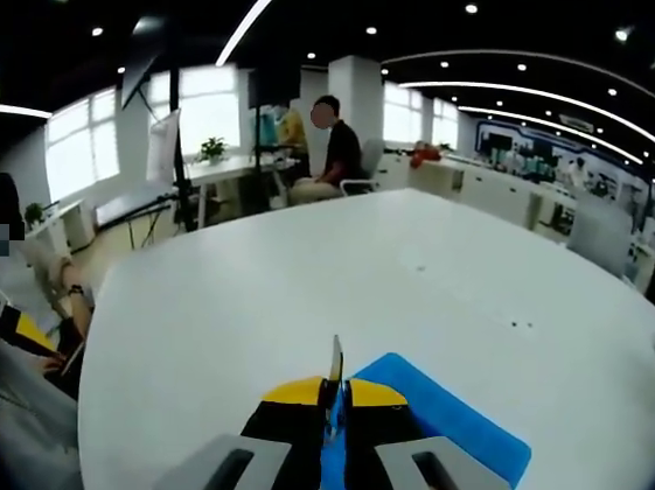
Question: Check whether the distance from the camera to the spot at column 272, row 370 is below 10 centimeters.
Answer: no

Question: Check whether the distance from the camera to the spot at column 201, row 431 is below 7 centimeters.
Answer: no

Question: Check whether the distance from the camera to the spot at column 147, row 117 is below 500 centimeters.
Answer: yes

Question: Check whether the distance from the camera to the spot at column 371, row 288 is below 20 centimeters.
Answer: no

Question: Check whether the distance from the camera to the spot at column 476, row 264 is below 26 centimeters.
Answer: no

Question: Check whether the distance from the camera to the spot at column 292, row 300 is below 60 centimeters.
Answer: yes

